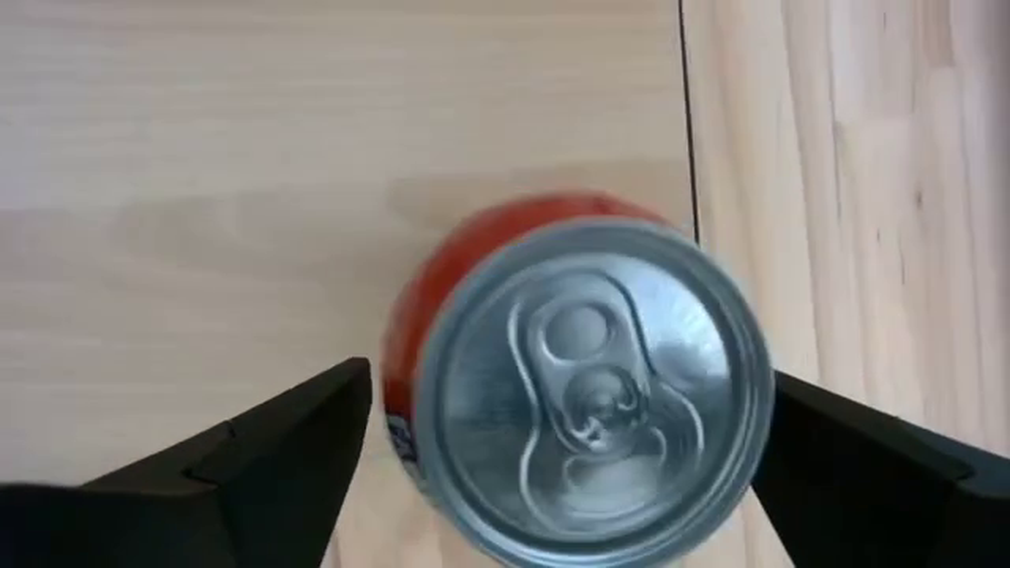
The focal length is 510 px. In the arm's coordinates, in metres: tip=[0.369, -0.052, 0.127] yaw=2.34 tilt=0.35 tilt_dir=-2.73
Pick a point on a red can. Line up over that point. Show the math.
Red can: at (578, 376)
Where the gripper would land: (550, 374)
Gap right in the picture ≈ -0.002 m
Gap up in the picture ≈ 0.005 m
Picture right, in the arm's axes = (cos(yaw), sin(yaw)) = (cos(2.34), sin(2.34)) = (-0.696, 0.718)
Picture up, in the arm's axes = (-sin(yaw), cos(yaw)) = (-0.718, -0.696)
Move = gap right · picture right + gap up · picture up = -0.002 · (-0.696, 0.718) + 0.005 · (-0.718, -0.696) = (-0.002, -0.005) m
Goal = tip + move = (0.369, -0.052) + (-0.002, -0.005) = (0.367, -0.057) m
Distance to move = √((-0.002)² + (-0.005)²) = 0.005 m
Lined up before moving (within 0.02 m)? 0.005 < 0.02, so yes
